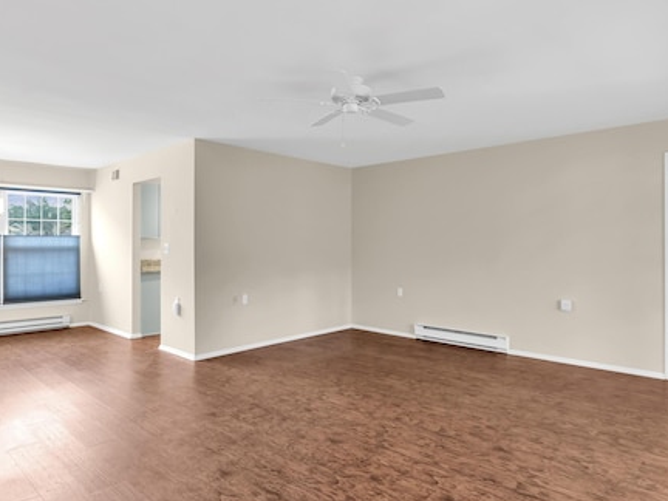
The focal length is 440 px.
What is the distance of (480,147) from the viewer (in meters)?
5.79

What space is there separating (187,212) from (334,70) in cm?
282

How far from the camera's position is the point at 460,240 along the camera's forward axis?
6.03m

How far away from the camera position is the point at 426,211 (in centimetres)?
639

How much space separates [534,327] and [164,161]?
199 inches

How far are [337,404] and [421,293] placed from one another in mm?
2965

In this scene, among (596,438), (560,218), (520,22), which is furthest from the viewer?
(560,218)

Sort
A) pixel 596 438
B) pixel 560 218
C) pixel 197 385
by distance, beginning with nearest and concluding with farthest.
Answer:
pixel 596 438, pixel 197 385, pixel 560 218

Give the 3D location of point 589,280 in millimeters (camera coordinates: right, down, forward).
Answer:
(2855, 338, 5012)

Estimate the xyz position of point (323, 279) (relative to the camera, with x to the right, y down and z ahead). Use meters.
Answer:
(-0.17, 0.45, 6.86)

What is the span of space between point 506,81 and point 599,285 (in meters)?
2.79

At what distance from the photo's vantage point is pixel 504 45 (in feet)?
9.23

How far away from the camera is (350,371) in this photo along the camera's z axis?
4818 millimetres

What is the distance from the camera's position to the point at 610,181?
4894 millimetres

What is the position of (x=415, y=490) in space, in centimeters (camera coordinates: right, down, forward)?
(46, 137, 249)

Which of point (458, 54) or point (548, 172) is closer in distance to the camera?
point (458, 54)

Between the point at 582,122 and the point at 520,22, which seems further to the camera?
the point at 582,122

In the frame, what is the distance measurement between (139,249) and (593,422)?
19.1 feet

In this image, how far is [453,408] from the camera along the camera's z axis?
3.76 meters

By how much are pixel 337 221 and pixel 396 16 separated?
477 cm

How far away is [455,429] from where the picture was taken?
335 cm

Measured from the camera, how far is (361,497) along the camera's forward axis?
95.5 inches

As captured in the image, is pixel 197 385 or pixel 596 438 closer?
pixel 596 438
